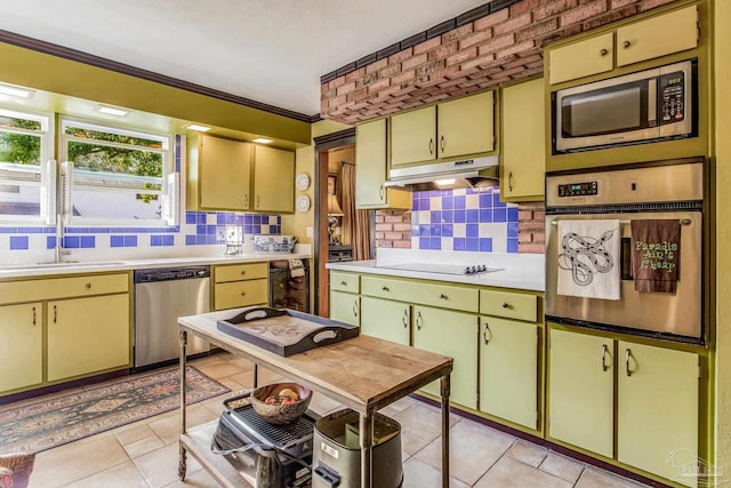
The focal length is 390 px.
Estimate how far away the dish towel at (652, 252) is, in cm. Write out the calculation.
Edges: (655, 219), (655, 292)
Physical size: about 32.7 cm
Apparent size = 292 - 219 = 73 px
Distance = focal length * physical size / apparent size = 390 * 32.7 / 73 = 174.7 cm
